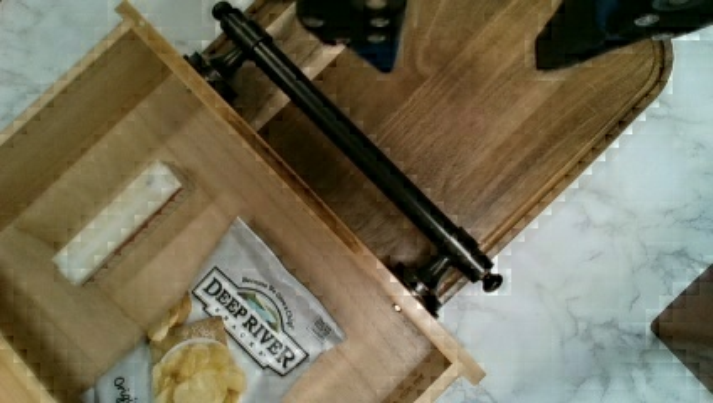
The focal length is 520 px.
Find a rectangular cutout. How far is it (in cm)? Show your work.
Location: (118, 222)
Opposite edges: (63, 274), (172, 168)
Apparent span = √((172 - 63)² + (274 - 168)²) = 152 px
Physical span ≈ 11.5 cm
Depth = focal length · physical span / apparent span = 520 · 11.5 / 152 = 39.3 cm
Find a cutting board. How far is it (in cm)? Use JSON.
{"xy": [505, 126], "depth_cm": 45.0}
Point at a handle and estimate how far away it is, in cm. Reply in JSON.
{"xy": [353, 146], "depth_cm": 38.5}
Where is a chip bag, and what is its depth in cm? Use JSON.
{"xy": [227, 334], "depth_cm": 39.3}
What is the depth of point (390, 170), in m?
0.382
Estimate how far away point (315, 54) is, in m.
0.469
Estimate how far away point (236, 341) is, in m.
0.391
